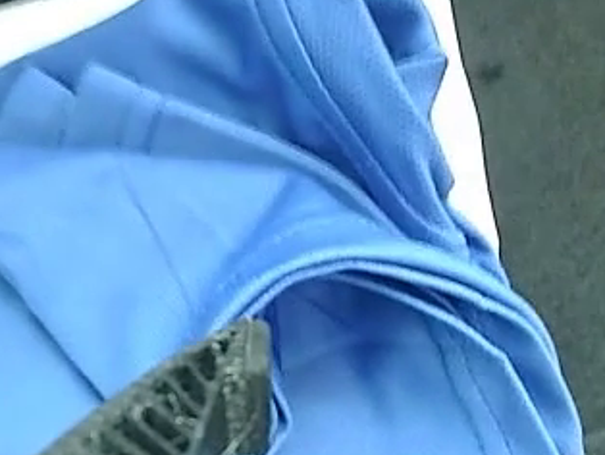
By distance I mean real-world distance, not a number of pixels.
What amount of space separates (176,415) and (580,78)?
0.202 m

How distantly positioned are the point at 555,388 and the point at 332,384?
0.166ft

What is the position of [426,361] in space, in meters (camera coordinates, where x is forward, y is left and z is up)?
(0.204, -0.029, -0.031)

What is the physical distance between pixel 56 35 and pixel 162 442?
200 mm

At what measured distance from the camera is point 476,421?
0.665 ft

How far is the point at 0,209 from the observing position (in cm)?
20.9

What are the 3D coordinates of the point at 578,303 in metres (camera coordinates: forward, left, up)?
(0.258, -0.081, -0.022)

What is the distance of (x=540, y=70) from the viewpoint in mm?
270

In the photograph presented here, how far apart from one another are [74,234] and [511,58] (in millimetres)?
146

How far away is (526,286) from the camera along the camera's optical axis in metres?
0.259

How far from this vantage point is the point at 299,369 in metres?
0.202

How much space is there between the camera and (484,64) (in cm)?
27.0

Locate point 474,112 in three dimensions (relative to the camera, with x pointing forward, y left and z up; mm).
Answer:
(267, -53, 35)

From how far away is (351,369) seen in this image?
204 mm

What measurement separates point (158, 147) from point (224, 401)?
11.1cm

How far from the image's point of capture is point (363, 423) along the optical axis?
204 mm

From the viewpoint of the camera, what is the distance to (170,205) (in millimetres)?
206
